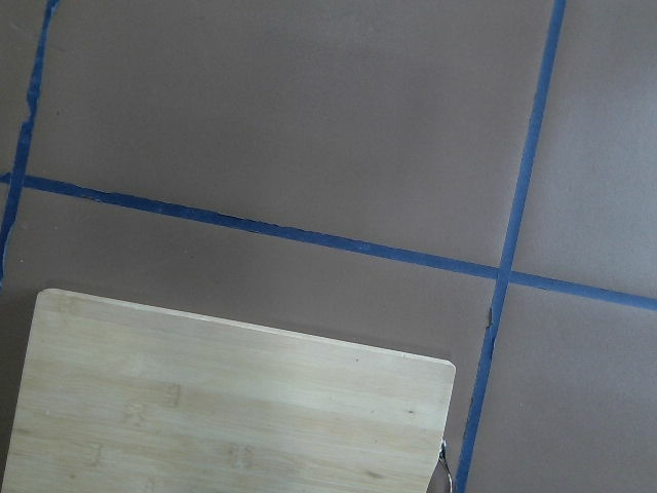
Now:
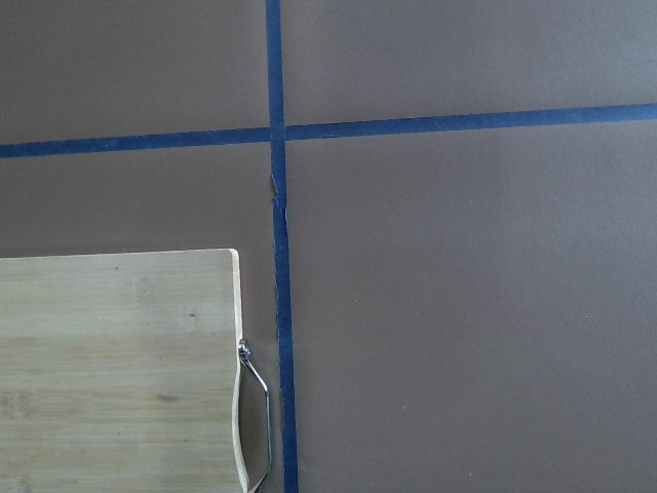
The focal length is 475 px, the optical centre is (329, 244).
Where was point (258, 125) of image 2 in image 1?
[490, 264]
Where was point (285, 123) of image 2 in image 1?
[512, 268]
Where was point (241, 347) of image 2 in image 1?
[442, 446]
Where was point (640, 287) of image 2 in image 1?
out of view
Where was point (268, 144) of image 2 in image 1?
[494, 281]
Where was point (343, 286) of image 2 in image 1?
[525, 408]
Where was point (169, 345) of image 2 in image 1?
[385, 432]
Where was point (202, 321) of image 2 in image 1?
[417, 418]
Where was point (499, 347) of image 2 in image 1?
[626, 478]
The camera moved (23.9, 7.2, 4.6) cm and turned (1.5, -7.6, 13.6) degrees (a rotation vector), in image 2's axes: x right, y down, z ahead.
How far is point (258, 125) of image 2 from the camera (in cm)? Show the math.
Same point in image 1: (490, 264)
Lens distortion: small
With the camera's turn undone = (490, 264) rotated by (-1.5, 7.6, -13.6) degrees = (565, 229)
Shift in x = 565 - 258 = 307 px
Pixels from centre = 565 - 329 = 236 px
Depth = (focal length · move right - pixels from centre · move ahead) / shift = (475 · 23.9 - 236 · 4.6) / 307 = (11352.5 - 1085.6) / 307 = 10266.9 / 307 = 33.4 cm
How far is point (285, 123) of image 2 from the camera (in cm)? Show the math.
Same point in image 1: (512, 268)
Lens distortion: small
With the camera's turn undone = (512, 268) rotated by (-1.5, 7.6, -13.6) degrees = (590, 228)
Shift in x = 590 - 285 = 305 px
Pixels from centre = 590 - 329 = 261 px
Depth = (focal length · move right - pixels from centre · move ahead) / shift = (475 · 23.9 - 261 · 4.6) / 305 = (11352.5 - 1200.6) / 305 = 10151.9 / 305 = 33.3 cm
